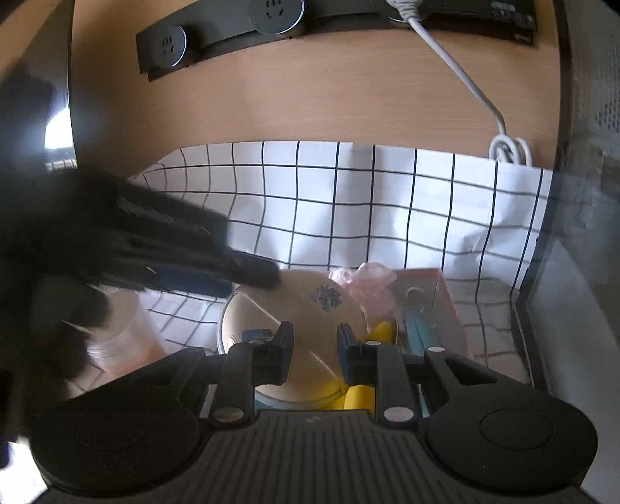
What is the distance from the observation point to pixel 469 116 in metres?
0.244

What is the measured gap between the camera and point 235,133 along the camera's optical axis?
1.107 ft

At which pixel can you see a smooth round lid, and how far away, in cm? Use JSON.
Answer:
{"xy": [294, 310], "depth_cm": 13.7}

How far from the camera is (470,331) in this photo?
280mm

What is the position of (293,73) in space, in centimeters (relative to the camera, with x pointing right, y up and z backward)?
(-2.4, 21.7, -27.6)

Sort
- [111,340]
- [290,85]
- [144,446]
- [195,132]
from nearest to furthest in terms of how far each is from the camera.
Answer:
[144,446]
[111,340]
[290,85]
[195,132]

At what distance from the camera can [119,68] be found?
0.311 m

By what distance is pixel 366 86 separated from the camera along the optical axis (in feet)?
0.866

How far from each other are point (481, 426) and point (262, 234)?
1.113ft

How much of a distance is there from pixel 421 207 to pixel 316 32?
0.759ft

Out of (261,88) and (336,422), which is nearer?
(336,422)

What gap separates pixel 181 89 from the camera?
12.52 inches

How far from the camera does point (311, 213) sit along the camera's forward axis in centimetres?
33.2

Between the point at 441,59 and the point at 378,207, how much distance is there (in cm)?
18.9

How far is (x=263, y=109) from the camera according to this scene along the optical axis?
31.0cm

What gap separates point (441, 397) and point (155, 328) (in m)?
0.262

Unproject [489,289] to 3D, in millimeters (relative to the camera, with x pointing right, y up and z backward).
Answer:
(208, -29, -300)

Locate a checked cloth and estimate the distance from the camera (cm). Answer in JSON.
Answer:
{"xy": [387, 202], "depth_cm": 32.3}

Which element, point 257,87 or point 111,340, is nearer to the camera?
point 111,340
